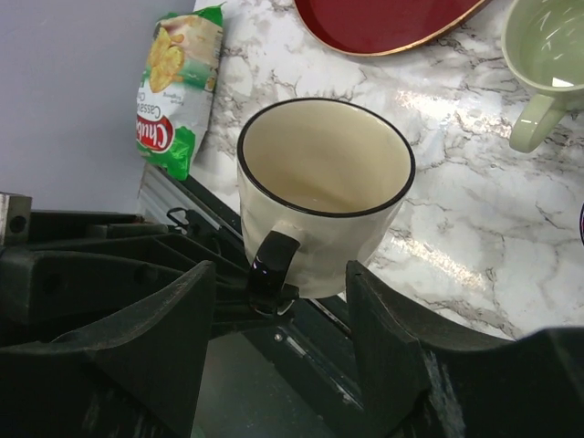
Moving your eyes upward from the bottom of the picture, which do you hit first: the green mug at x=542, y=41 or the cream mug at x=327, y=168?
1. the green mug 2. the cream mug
2
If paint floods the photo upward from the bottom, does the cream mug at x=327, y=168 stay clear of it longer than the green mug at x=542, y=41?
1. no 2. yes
1
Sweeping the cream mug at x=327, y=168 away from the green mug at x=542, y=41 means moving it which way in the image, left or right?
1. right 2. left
2
